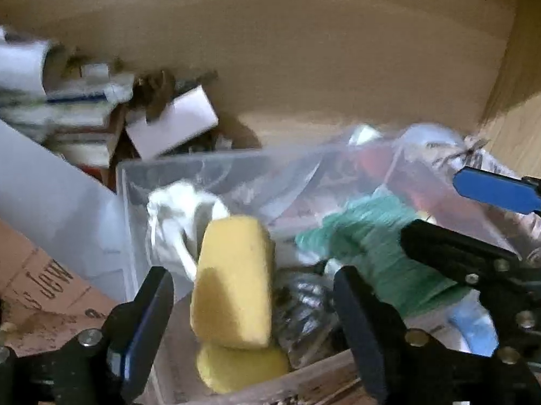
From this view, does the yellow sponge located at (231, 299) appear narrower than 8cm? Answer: yes
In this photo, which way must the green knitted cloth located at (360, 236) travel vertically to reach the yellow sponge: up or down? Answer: down
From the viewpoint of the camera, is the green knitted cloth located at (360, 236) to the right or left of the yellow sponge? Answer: right
